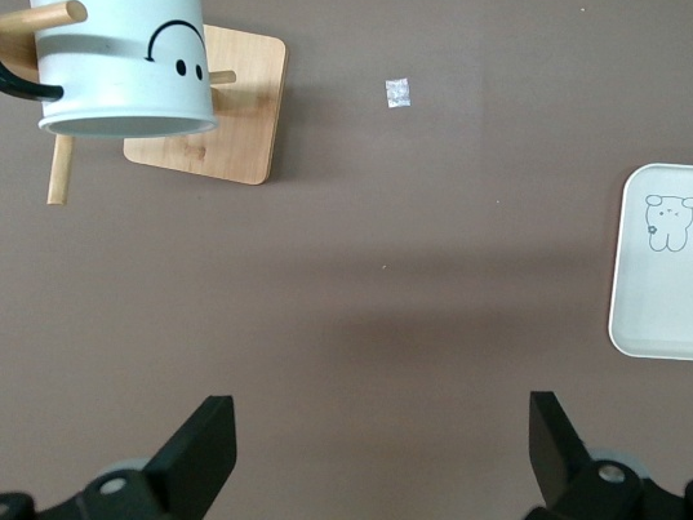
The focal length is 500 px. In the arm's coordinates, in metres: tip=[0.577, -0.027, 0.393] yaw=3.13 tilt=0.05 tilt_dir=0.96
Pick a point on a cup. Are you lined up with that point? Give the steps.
Cup: at (124, 74)
Going straight down, the gripper lands at: (418, 224)
Offset right in the picture ≈ -0.149 m
Offset up in the picture ≈ 0.127 m
Picture right, in the arm's axes = (cos(yaw), sin(yaw)) = (cos(3.13), sin(3.13)) = (-1.000, 0.012)
Picture up, in the arm's axes = (-sin(yaw), cos(yaw)) = (-0.012, -1.000)
Move = offset right * picture right + offset up * picture up = -0.149 * (-1.000, 0.012) + 0.127 * (-0.012, -1.000) = (0.147, -0.129) m
Goal = tip + move = (0.577, -0.027) + (0.147, -0.129) = (0.724, -0.156) m
Distance to move = sqrt(0.147^2 + (-0.129)^2) = 0.196 m
Lined up (within 0.02 m)? 0.196 >= 0.02, so no
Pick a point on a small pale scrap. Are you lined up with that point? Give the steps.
Small pale scrap: at (396, 87)
Going straight down, the gripper lands at: (418, 224)
Offset right in the picture ≈ -0.022 m
Offset up in the picture ≈ 0.153 m
Picture right, in the arm's axes = (cos(yaw), sin(yaw)) = (cos(3.13), sin(3.13)) = (-1.000, 0.012)
Picture up, in the arm's axes = (-sin(yaw), cos(yaw)) = (-0.012, -1.000)
Move = offset right * picture right + offset up * picture up = -0.022 * (-1.000, 0.012) + 0.153 * (-0.012, -1.000) = (0.020, -0.153) m
Goal = tip + move = (0.577, -0.027) + (0.020, -0.153) = (0.597, -0.180) m
Distance to move = sqrt(0.020^2 + (-0.153)^2) = 0.154 m
Lined up (within 0.02 m)? 0.154 >= 0.02, so no
